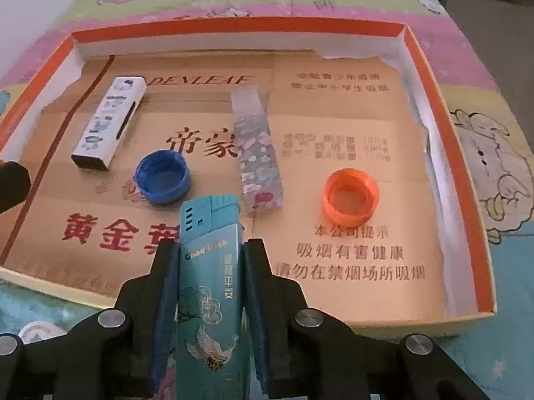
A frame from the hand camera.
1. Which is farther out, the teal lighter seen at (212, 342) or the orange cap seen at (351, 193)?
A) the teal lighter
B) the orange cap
B) the orange cap
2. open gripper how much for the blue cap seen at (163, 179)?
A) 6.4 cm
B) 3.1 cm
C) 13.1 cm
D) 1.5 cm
B) 3.1 cm
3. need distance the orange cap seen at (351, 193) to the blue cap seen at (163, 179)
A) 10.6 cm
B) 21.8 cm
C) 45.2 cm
A) 10.6 cm
